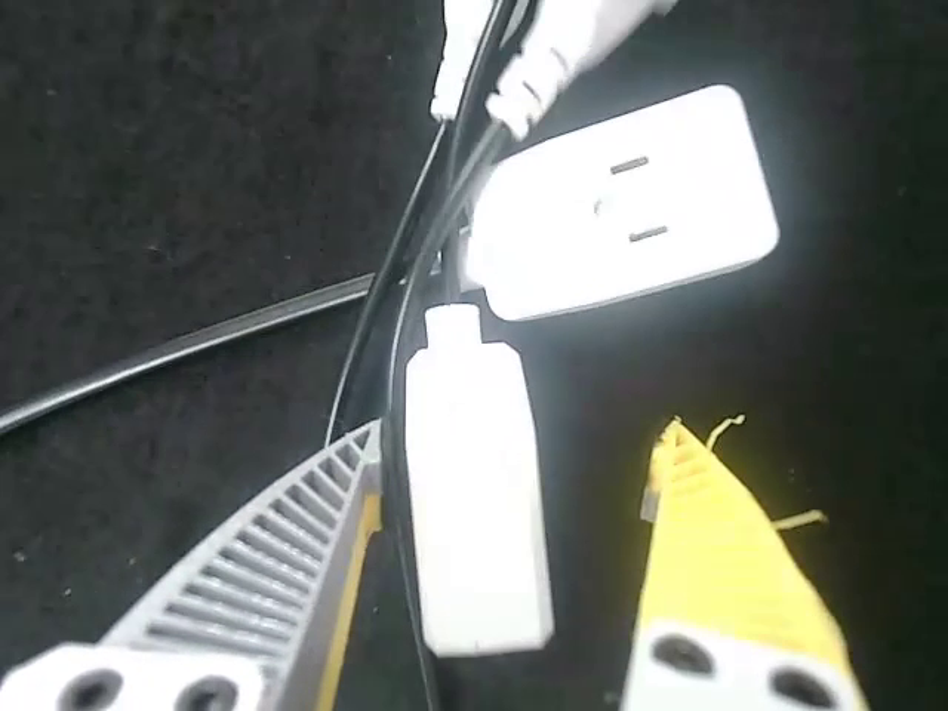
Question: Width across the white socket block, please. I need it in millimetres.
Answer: approx. 29 mm

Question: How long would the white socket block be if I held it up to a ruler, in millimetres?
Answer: approx. 50 mm

